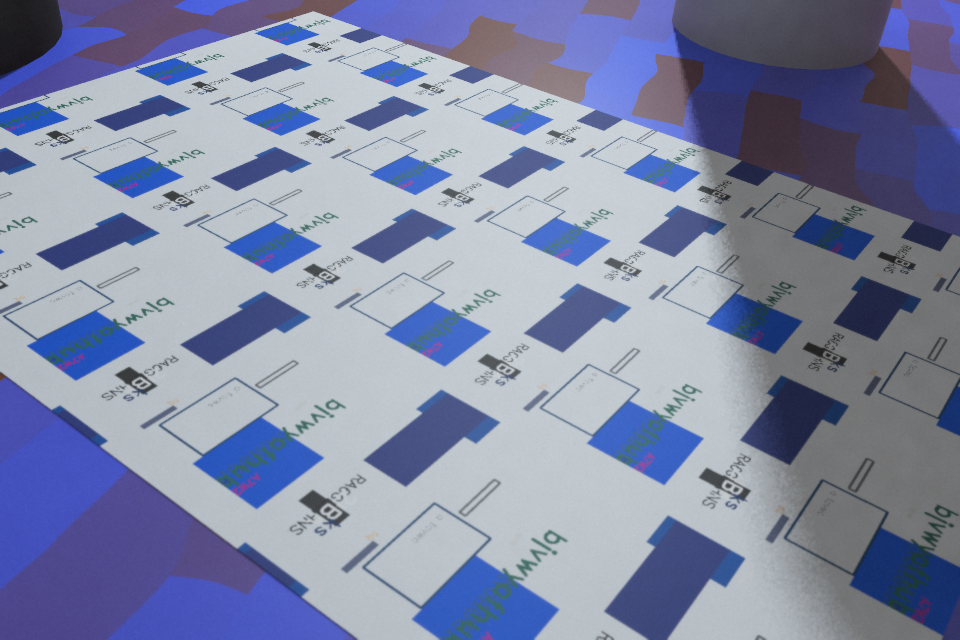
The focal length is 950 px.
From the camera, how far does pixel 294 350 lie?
21.3cm

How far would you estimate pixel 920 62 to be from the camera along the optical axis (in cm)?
39.3

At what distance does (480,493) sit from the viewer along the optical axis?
0.595 feet

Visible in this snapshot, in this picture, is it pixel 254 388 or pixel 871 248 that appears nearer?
pixel 254 388

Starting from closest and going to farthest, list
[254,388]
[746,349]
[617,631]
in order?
[617,631] < [254,388] < [746,349]

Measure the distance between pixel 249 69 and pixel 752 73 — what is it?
7.56 inches

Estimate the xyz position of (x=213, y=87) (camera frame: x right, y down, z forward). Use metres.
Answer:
(-0.092, -0.080, 0.326)

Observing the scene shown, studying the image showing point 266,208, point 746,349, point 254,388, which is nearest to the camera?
point 254,388

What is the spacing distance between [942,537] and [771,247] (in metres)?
0.10

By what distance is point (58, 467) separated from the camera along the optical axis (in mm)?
180

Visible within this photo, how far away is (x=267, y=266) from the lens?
23.9 cm

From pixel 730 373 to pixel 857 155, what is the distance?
0.14 meters

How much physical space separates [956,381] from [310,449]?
0.486 feet

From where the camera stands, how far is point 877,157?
315mm

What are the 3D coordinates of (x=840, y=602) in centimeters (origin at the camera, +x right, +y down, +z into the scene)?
(6.3, 5.0, 16.6)

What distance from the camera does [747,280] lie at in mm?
249

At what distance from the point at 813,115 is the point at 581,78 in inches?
3.34

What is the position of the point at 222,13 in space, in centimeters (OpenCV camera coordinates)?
(-10.5, -12.5, 38.6)

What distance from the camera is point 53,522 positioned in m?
0.17

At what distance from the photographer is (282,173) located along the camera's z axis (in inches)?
10.99

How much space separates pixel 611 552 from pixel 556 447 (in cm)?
2.8

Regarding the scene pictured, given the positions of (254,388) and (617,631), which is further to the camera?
(254,388)
